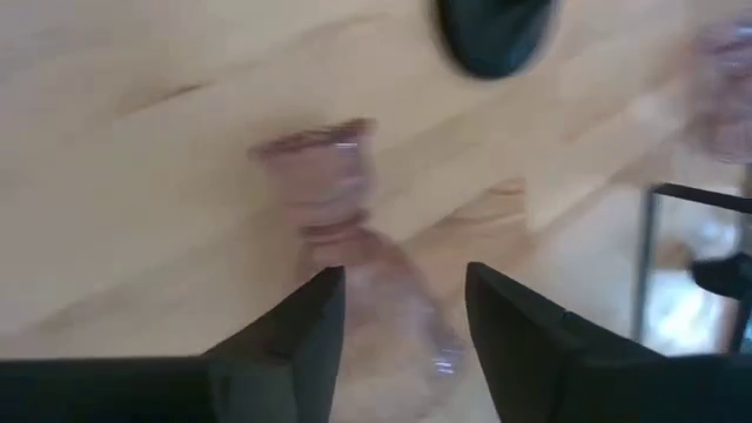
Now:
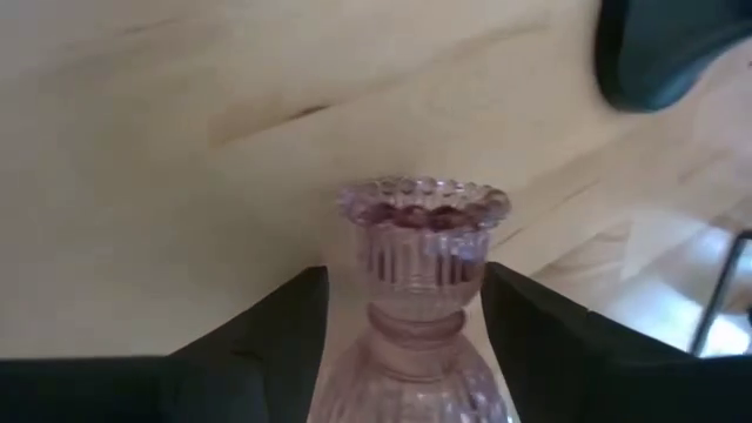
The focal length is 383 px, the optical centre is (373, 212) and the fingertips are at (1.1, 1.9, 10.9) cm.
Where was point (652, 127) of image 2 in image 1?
[517, 90]
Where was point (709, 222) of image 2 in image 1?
[610, 178]
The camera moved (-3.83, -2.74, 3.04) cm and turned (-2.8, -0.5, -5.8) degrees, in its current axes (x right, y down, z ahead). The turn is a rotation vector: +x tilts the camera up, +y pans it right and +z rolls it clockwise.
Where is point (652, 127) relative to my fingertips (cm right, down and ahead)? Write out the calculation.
Match in image 1: (517, 90)
Lens distortion: small
Without the rotation = (517, 90) rotated by (2.8, 0.5, 5.8) degrees = (536, 84)
Disparity in x = 536 − 652 = -116 px
Pixels from centre = 536 − 373 = 163 px
Depth = (focal length × move right − pixels from centre × move ahead) ÷ disparity = (383 × (-3.83) − 163 × 3.04) ÷ (-116) = (-1466.89 − 495.52) ÷ (-116) = -1962.41 ÷ (-116) = 16.9 cm
Right of the camera = (x − centre x) × depth ÷ focal length = (652 − 373) × 16.9 ÷ 383 = 12.3 cm
Down from the camera = (y − centre y) × depth ÷ focal length = (127 − 212) × 16.9 ÷ 383 = -3.8 cm
From the fingertips = (right, down, depth) − fingertips = (12.3, -3.8, 16.9) − (1.1, 1.9, 10.9) = (11.2, -5.7, 6.0) cm
Would the fingertips close on that exact spot? no
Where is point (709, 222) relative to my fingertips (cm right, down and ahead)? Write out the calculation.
Match in image 1: (610, 178)
Lens distortion: small
Without the rotation = (610, 178) rotated by (2.8, 0.5, 5.8) degrees = (619, 183)
Disparity in x = 619 − 709 = -90 px
Pixels from centre = 619 − 373 = 246 px
Depth = (focal length × move right − pixels from centre × move ahead) ÷ disparity = (383 × (-3.83) − 246 × 3.04) ÷ (-90) = (-1466.89 − 747.84) ÷ (-90) = -2214.73 ÷ (-90) = 24.6 cm
Right of the camera ≈ 21.8 cm
Down from the camera ≈ 0.7 cm
From the fingertips = (right, down, depth) − fingertips = (21.8, 0.7, 24.6) − (1.1, 1.9, 10.9) = (20.7, -1.2, 13.7) cm
Would the fingertips close on that exact spot? no
